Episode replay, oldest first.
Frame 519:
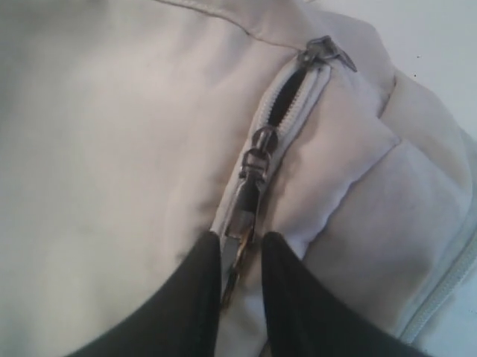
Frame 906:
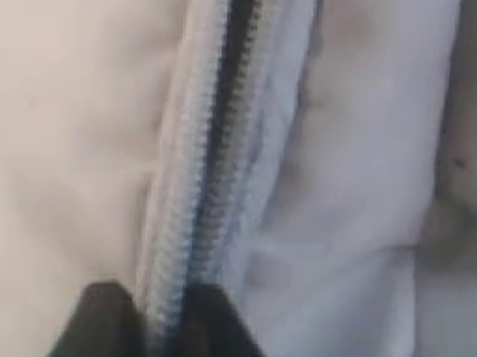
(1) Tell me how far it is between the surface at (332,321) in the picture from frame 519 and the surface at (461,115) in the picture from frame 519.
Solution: Roughly 35.4 cm.
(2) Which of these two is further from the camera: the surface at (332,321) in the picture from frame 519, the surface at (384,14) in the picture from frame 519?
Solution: The surface at (384,14) in the picture from frame 519.
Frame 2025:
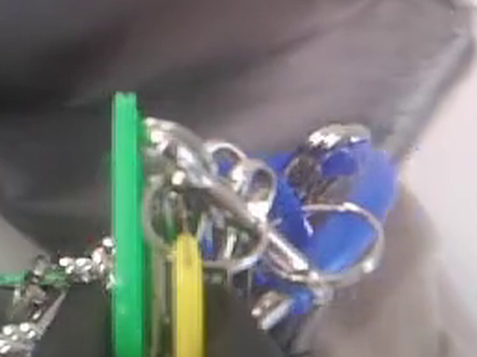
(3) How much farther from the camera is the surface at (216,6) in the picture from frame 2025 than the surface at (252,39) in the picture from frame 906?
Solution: 24.7 cm.
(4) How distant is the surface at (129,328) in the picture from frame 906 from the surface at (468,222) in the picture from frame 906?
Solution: Roughly 7.9 cm.
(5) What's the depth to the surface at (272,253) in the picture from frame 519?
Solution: Roughly 10.2 cm.
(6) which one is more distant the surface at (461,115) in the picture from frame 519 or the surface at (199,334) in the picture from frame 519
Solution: The surface at (461,115) in the picture from frame 519.
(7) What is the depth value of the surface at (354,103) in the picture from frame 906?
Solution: Roughly 13.9 cm.
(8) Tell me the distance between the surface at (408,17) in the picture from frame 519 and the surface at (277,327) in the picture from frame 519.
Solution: Roughly 38.9 cm.
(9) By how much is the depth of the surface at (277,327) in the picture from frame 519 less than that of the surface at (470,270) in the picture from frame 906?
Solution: 7.4 cm.
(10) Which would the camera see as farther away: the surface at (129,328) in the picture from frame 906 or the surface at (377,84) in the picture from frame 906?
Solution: The surface at (377,84) in the picture from frame 906.
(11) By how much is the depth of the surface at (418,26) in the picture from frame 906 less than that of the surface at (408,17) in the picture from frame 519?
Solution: 24.1 cm.
